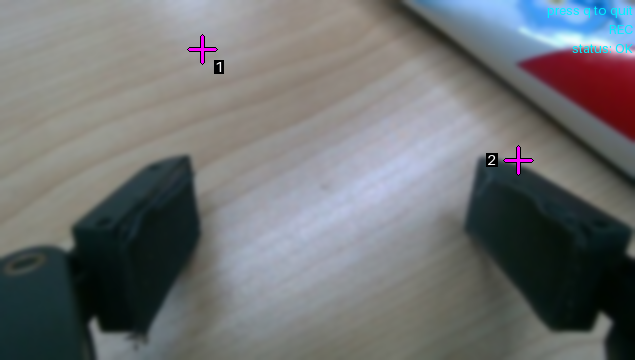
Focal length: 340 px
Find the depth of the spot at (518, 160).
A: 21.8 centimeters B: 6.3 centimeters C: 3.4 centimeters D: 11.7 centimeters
D
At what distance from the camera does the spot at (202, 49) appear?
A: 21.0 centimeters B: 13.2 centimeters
B
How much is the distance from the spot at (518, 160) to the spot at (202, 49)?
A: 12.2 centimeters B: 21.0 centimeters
A
